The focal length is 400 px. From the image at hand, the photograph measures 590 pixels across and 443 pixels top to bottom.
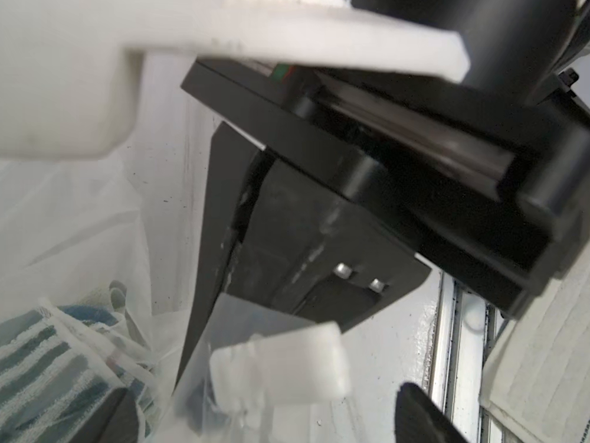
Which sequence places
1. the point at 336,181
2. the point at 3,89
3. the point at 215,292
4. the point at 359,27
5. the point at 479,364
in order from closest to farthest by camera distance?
the point at 3,89 → the point at 359,27 → the point at 336,181 → the point at 215,292 → the point at 479,364

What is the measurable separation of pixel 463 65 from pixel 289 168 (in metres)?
0.041

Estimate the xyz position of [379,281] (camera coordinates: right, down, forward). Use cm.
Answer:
(2.2, 1.5, 11.4)

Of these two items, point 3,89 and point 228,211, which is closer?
point 3,89

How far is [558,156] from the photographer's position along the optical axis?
69mm

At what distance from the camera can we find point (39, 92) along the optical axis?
0.131ft

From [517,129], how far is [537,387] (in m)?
0.369

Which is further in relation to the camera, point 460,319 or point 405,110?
point 460,319

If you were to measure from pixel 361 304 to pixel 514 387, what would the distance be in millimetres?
316

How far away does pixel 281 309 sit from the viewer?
99 millimetres

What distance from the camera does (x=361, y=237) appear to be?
0.092 metres

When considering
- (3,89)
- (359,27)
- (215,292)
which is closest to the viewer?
(3,89)

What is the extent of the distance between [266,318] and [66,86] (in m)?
0.071

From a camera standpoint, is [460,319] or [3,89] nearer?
[3,89]

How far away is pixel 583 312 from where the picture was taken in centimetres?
39.8

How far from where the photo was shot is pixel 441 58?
0.254ft

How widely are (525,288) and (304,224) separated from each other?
0.049 metres

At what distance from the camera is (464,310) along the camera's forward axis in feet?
1.297

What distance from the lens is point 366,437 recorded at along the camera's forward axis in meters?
0.347

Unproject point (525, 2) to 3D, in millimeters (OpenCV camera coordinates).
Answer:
(49, -44, 87)

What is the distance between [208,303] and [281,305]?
0.074ft

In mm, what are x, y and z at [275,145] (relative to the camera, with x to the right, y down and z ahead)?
(-5, -17, 93)

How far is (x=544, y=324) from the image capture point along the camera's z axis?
39.2 centimetres
